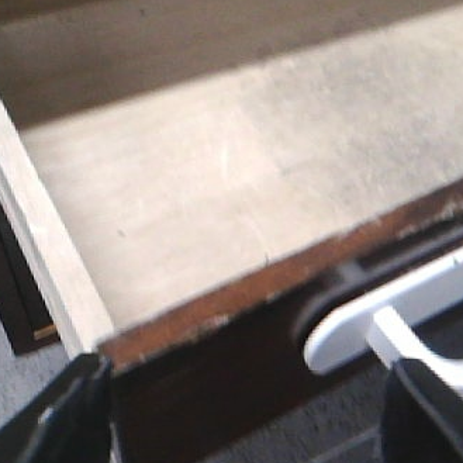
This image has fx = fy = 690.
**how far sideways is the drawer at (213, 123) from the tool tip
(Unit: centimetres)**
1.4 centimetres left

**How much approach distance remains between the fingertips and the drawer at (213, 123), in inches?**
~7.9 inches

